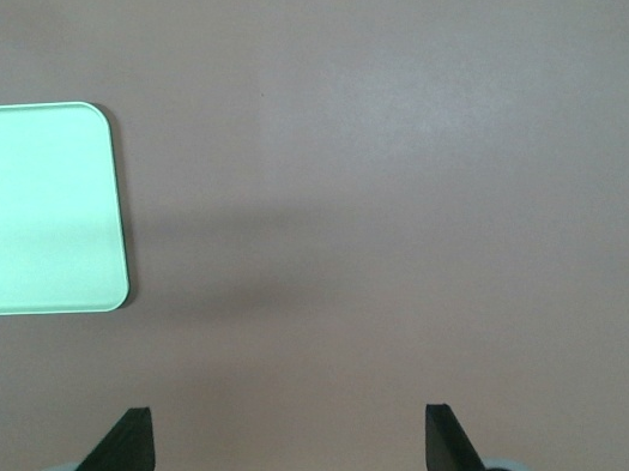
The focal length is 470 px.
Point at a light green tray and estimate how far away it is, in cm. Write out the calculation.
Position in the image: (28, 233)
Endpoints: (24, 105), (31, 313)
Span in the image = √((31 - 24)² + (313 - 105)²) = 208 px
Physical span ≈ 26.7 cm
Distance = focal length · physical span / span in the image = 470 · 26.7 / 208 = 60.3 cm
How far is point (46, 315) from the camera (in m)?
0.619
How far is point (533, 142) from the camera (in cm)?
56.0
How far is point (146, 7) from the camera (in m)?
0.545
